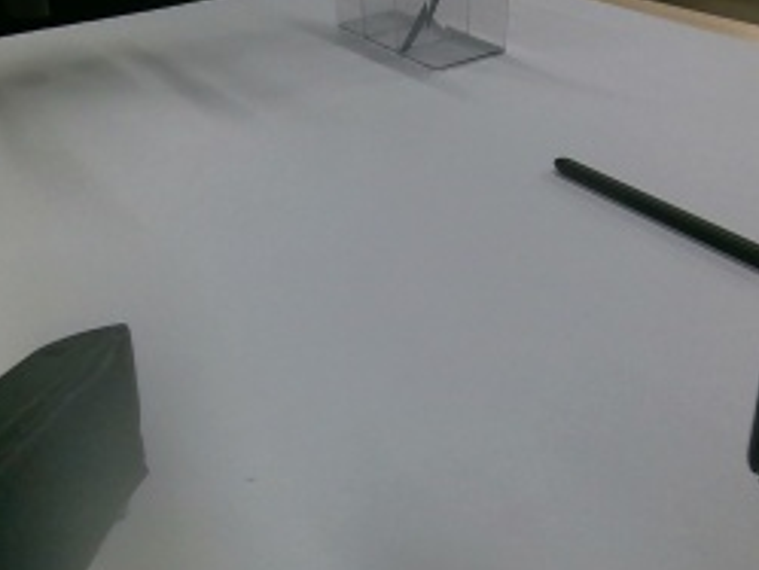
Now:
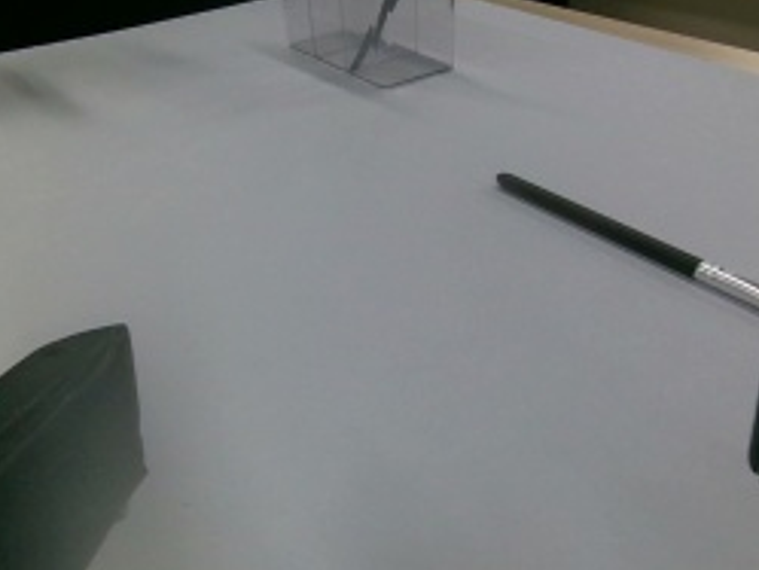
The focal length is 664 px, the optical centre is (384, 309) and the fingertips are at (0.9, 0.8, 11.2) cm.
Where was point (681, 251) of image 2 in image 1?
[751, 242]
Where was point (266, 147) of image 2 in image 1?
[318, 127]
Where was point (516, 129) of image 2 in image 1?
[572, 113]
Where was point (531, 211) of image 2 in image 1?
[593, 199]
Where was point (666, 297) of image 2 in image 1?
[731, 289]
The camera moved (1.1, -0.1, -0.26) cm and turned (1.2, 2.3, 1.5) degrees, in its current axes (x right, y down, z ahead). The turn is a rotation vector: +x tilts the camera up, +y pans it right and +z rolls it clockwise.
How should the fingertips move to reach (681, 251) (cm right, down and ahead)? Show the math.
Same point in image 1: (751, 242)
Lens distortion: small
Corrected for the turn = (751, 242) rotated by (-1.2, -2.3, -1.5) degrees = (715, 248)
Disparity in x = 715 − 681 = 34 px
Pixels from centre = 715 − 384 = 331 px
Depth = (focal length × move right − pixels from centre × move ahead) ÷ disparity = (664 × 1.1 − 331 × (-0.26)) ÷ 34 = (730.4 − (-86.06)) ÷ 34 = 816.46 ÷ 34 = 24.0 cm
Right of the camera = (x − centre x) × depth ÷ focal length = (681 − 384) × 24.0 ÷ 664 = 10.7 cm
Down from the camera = (y − centre y) × depth ÷ focal length = (251 − 309) × 24.0 ÷ 664 = -2.1 cm
From the fingertips = (right, down, depth) − fingertips = (10.7, -2.1, 24.0) − (0.9, 0.8, 11.2) = (9.8, -2.9, 12.8) cm
Between the fingers? no
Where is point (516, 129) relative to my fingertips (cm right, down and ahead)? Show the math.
Same point in image 1: (572, 113)
Lens distortion: small
Corrected for the turn = (572, 113) rotated by (-1.2, -2.3, -1.5) degrees = (538, 126)
Disparity in x = 538 − 516 = 22 px
Pixels from centre = 538 − 384 = 154 px
Depth = (focal length × move right − pixels from centre × move ahead) ÷ disparity = (664 × 1.1 − 154 × (-0.26)) ÷ 22 = (730.4 − (-40.04)) ÷ 22 = 770.44 ÷ 22 = 35.0 cm
Right of the camera = (x − centre x) × depth ÷ focal length = (516 − 384) × 35.0 ÷ 664 = 7.0 cm
Down from the camera = (y − centre y) × depth ÷ focal length = (129 − 309) × 35.0 ÷ 664 = -9.5 cm
From the fingertips = (right, down, depth) − fingertips = (7.0, -9.5, 35.0) − (0.9, 0.8, 11.2) = (6.1, -10.3, 23.8) cm
Between the fingers? no
